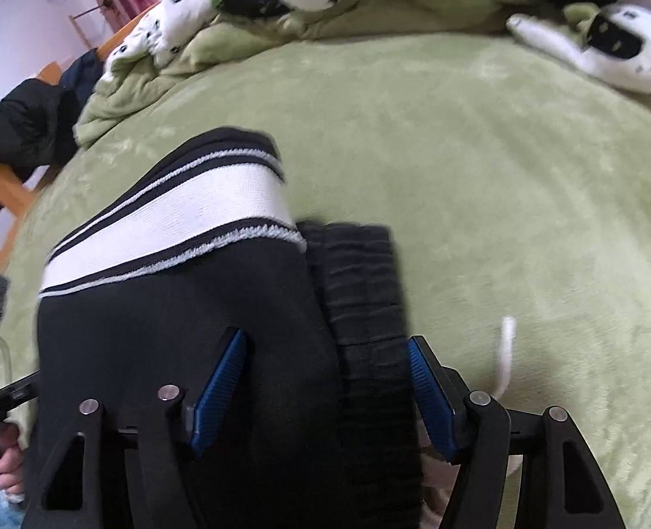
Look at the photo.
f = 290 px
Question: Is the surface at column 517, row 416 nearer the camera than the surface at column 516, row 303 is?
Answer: Yes

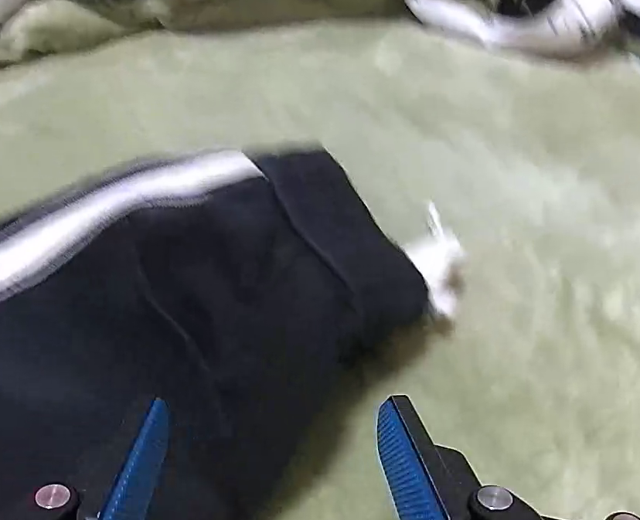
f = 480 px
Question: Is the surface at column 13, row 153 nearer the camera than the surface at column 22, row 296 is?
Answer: No

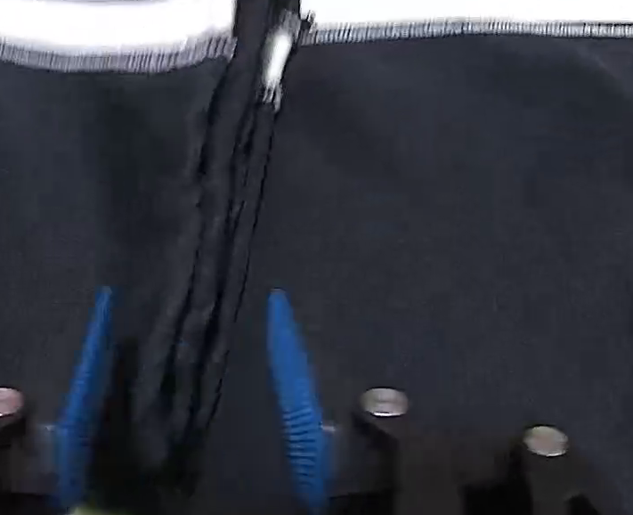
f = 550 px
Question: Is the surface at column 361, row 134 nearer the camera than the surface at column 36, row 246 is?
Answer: No

